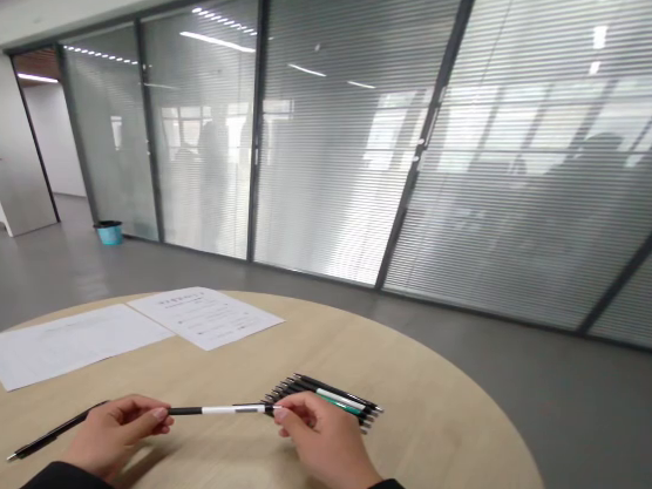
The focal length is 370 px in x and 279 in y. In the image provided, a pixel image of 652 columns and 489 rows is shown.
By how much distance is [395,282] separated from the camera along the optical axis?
9.380 ft

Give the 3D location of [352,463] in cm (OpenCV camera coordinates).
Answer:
(3.1, 26.7, 31.5)

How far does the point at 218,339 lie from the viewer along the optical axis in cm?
64.0

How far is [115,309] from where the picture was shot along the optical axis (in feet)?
2.34

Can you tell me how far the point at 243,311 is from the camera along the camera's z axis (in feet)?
2.55

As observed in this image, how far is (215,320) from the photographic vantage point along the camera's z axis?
721mm

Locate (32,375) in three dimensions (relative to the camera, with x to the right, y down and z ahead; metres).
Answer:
(-0.435, 0.251, 0.440)

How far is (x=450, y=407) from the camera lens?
534 millimetres

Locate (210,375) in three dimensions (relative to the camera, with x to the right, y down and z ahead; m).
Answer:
(-0.171, 0.266, 0.523)

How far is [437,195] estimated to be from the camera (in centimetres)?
484.6

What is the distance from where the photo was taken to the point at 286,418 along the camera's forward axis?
360mm

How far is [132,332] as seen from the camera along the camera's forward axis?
61.6cm
